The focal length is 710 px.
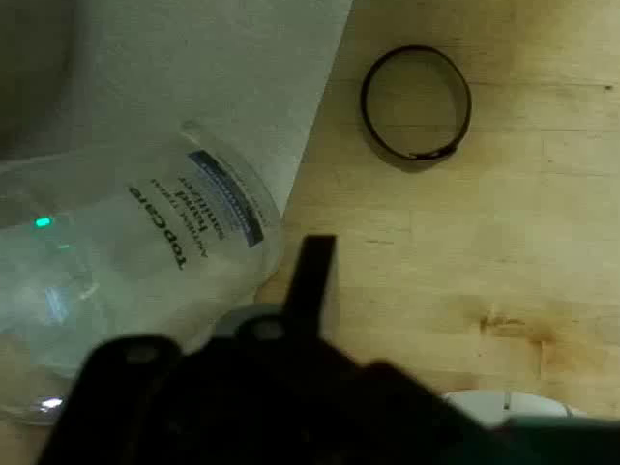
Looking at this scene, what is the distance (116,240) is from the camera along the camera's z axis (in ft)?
0.90

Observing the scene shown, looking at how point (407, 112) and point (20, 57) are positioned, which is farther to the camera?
point (407, 112)

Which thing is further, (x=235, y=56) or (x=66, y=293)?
(x=235, y=56)

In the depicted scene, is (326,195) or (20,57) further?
(326,195)

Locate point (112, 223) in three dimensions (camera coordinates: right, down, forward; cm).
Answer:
(-7.3, -0.4, 27.7)

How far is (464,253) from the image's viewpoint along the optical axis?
38.5 centimetres

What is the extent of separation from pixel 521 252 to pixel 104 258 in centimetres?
21.7

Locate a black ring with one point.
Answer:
(414, 103)

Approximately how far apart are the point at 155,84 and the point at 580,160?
24.0 cm

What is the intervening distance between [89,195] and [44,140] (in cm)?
17.8

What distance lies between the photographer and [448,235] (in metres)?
0.39

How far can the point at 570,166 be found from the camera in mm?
357

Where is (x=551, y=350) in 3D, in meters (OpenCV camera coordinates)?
(0.133, 0.065, 0.382)

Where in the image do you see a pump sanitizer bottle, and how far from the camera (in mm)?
(96, 265), 262 mm

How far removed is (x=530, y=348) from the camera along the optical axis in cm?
38.5

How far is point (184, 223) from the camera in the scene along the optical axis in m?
0.31

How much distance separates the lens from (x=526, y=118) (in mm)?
358

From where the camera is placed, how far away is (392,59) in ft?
1.22

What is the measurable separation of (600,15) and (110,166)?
0.795 feet
